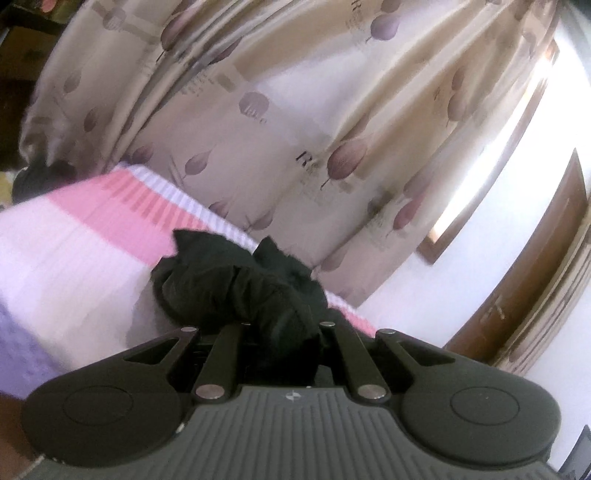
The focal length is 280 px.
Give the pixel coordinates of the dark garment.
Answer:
[236, 284]

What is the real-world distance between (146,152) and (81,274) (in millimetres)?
497

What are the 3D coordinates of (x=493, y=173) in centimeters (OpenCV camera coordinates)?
(74.5, -27.9, 82.5)

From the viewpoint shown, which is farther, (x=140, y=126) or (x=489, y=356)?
(x=489, y=356)

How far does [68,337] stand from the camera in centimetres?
18.9

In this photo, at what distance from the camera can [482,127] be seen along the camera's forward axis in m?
0.67

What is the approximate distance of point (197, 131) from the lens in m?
0.65

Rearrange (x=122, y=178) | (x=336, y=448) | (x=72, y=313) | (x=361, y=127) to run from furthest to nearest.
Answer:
(x=361, y=127) → (x=122, y=178) → (x=72, y=313) → (x=336, y=448)

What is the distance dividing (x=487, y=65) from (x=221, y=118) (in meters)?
0.91

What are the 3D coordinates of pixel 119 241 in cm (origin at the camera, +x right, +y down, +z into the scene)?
(-27.1, -0.9, 36.6)

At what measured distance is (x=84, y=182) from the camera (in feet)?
1.28

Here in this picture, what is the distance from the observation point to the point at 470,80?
65.9cm

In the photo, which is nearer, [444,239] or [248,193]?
[248,193]

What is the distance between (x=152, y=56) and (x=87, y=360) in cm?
65.4

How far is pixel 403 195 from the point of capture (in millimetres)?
752

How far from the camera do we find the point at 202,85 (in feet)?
1.85

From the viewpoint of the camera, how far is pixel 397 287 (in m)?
0.97

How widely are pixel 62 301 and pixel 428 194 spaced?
34.44 inches
